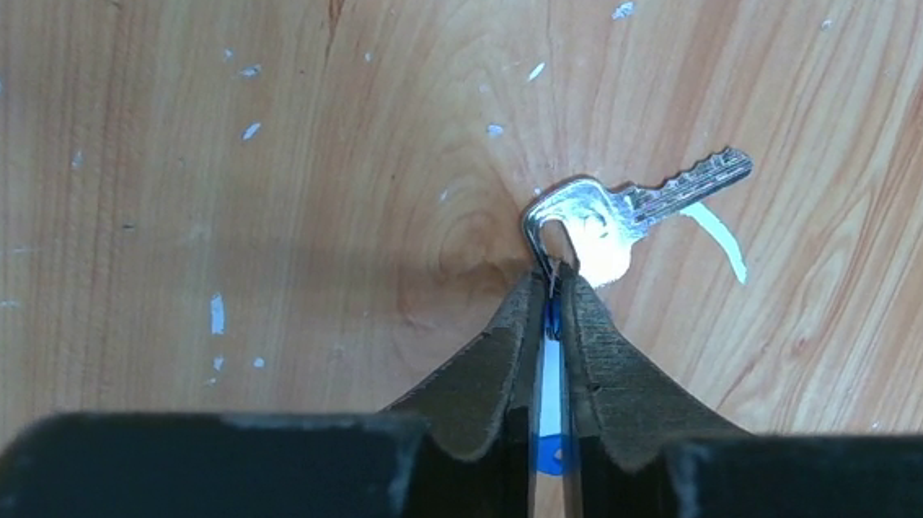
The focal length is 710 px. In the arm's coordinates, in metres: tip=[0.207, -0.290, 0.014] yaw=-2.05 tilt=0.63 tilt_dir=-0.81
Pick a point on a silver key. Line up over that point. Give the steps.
Silver key: at (605, 217)
Where the gripper would land: (546, 275)
Gap right in the picture: about 0.012 m
Gap up in the picture: about 0.013 m
Picture right, in the arm's axes = (cos(yaw), sin(yaw)) = (cos(-2.05), sin(-2.05)) = (-0.461, -0.887)
Picture up, in the arm's axes = (-sin(yaw), cos(yaw)) = (0.887, -0.461)
Move = gap right * picture right + gap up * picture up = 0.012 * (-0.461, -0.887) + 0.013 * (0.887, -0.461) = (0.006, -0.017) m
New position = tip + move = (0.207, -0.290) + (0.006, -0.017) = (0.213, -0.307) m
Length of the move = sqrt(0.006^2 + (-0.017)^2) = 0.018 m
Lined up to begin with (within 0.02 m)? 0.018 < 0.02, so yes
